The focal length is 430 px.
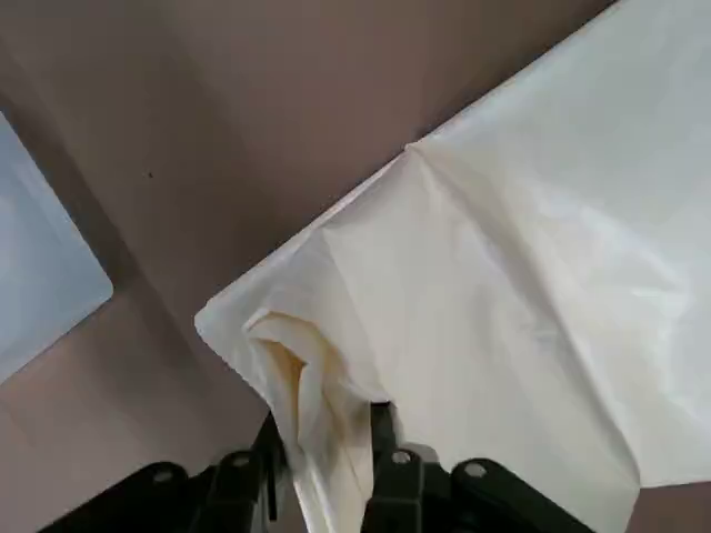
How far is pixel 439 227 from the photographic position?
26.0 centimetres

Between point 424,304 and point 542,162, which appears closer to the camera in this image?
point 542,162

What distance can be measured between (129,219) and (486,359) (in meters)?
0.303

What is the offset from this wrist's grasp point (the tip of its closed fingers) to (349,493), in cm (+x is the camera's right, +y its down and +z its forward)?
(0.6, 2.8, 0.2)

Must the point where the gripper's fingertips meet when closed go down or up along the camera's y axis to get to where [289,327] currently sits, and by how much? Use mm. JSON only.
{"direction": "up", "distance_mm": 30}

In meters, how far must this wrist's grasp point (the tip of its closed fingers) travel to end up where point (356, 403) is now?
0.014

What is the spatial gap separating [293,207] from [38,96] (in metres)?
0.252

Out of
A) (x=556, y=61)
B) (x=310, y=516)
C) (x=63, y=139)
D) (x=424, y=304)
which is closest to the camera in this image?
(x=310, y=516)

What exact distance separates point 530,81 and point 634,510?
26.6 cm

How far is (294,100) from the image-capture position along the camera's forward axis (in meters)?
0.278

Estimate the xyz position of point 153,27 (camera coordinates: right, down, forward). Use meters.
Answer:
(-0.143, -0.171, 0.301)

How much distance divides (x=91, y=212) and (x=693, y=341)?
44.5cm

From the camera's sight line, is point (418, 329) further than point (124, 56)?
No

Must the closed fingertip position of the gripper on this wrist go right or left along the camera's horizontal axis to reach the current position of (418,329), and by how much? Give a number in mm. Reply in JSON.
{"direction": "right", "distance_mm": 47}

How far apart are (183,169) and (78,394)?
29.7 cm

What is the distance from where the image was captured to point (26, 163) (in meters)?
0.374

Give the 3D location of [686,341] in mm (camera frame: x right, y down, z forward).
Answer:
(176, 39, 229)

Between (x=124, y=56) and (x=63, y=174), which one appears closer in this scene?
(x=124, y=56)

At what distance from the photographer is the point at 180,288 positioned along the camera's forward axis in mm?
359

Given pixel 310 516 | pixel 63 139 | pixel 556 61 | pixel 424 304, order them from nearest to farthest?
1. pixel 310 516
2. pixel 556 61
3. pixel 424 304
4. pixel 63 139

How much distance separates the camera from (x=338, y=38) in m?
0.258

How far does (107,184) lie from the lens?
35.8 cm

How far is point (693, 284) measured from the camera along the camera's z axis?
221 mm

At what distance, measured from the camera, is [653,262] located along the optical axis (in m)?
0.225

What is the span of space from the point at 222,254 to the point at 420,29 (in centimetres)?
20.9

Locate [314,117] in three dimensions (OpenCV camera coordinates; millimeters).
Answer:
(-27, -98, 277)

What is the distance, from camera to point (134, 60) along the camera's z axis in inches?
12.38
